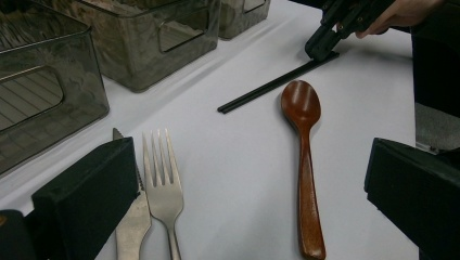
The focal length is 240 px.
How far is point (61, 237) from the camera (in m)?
0.053
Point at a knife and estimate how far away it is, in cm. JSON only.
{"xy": [132, 226], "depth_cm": 14.6}
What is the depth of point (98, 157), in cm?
6.9
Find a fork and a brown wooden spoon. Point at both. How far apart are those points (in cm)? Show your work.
Fork: pixel (165, 197), depth ≈ 16.4 cm
Brown wooden spoon: pixel (301, 106), depth ≈ 23.2 cm
Gap in the image plane ≈ 13.5 cm
Depth gap = 23.2 - 16.4 = 6.8 cm
Distance = √(gap in the image plane² + depth gap²) = √(13.5² + 6.8²) = 15.1 cm
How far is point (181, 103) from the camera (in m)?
0.239
